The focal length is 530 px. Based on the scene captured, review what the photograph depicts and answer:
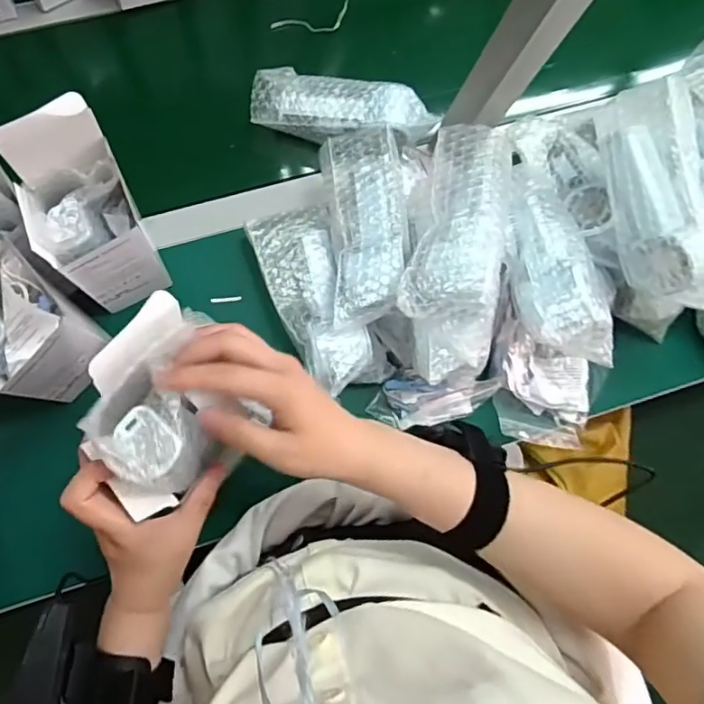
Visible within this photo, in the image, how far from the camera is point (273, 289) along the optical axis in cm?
52.5

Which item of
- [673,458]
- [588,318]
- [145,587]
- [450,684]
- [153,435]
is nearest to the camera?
[450,684]

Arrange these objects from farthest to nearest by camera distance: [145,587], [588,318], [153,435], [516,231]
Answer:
[516,231], [588,318], [145,587], [153,435]

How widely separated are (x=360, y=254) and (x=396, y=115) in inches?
7.44

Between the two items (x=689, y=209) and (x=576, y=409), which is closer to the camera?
(x=689, y=209)

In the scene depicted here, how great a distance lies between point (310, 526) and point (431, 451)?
0.167 metres

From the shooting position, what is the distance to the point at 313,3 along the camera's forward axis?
0.685 meters

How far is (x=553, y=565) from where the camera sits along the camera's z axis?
14.66 inches

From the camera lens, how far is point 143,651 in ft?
1.171

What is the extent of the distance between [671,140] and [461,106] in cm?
17.6

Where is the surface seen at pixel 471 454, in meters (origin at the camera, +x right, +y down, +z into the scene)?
(0.072, 0.060, 0.381)

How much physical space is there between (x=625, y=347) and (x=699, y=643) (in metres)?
0.358

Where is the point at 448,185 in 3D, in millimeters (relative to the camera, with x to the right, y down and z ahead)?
(84, -155, 488)

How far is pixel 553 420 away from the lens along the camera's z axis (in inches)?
23.60

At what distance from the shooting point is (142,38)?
65.7 cm

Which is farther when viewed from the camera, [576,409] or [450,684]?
[576,409]

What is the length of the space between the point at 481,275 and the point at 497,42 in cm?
20.5

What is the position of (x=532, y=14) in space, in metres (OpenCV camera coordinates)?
(0.141, -0.268, 0.411)

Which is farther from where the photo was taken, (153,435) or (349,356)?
(349,356)

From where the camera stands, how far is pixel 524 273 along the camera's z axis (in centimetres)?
52.5

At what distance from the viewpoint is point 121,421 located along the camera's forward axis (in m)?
0.311

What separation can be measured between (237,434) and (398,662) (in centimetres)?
13.4

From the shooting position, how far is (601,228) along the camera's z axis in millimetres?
547
